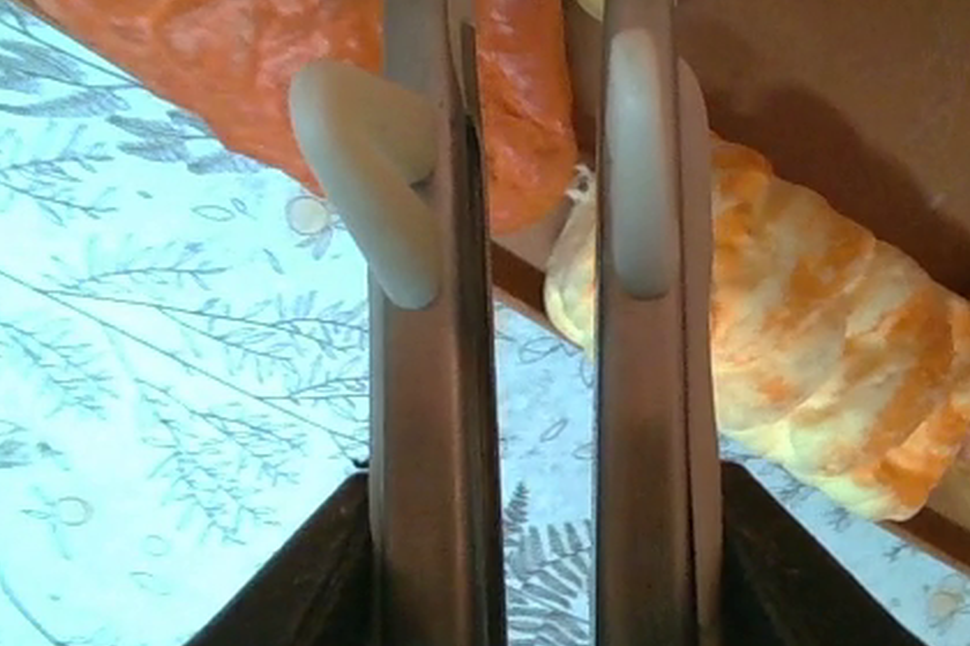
### Is the golden striped pastry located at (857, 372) to the right or left of the gripper in the image?
right

### Does 4 centimeters of forward motion undershoot the golden striped pastry, in terms of where the gripper's fingertips end up? (Y/N)
Y

